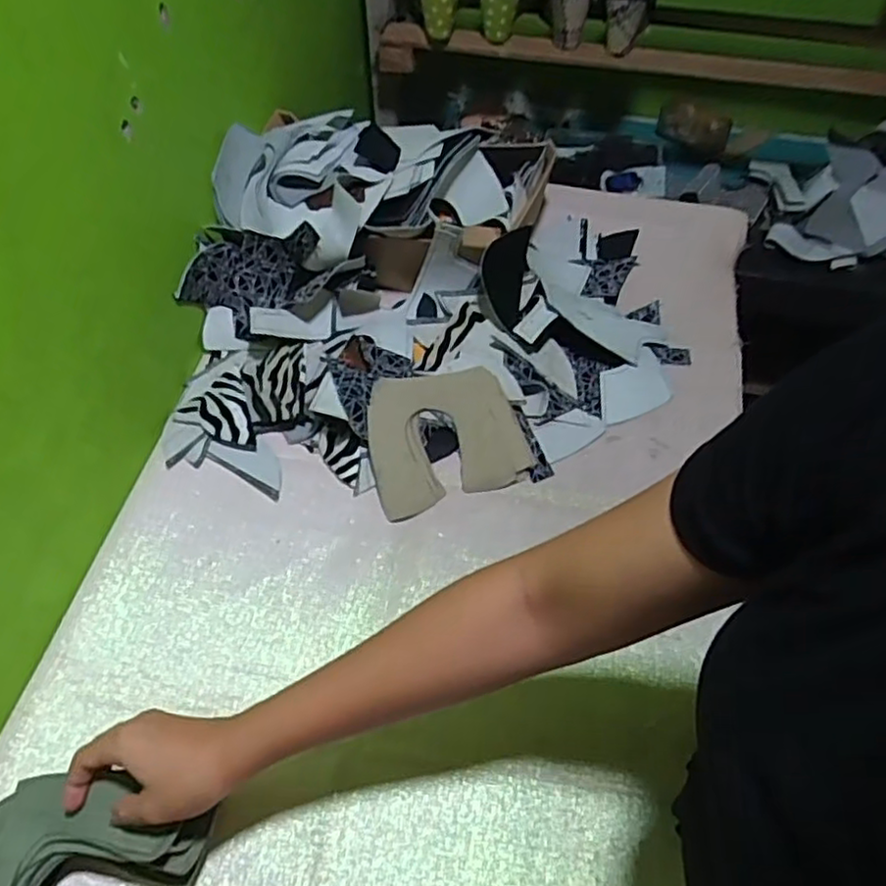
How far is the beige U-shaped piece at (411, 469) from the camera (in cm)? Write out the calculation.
Edges: (370, 460), (515, 412)
True size ≈ 15.6 cm
Size in pixels = √((515 − 370)² + (460 − 412)²) = 153 px
Focal length ≈ 690 px
Depth = focal length × true size / size in pixels = 690 × 15.6 / 153 = 70.4 cm
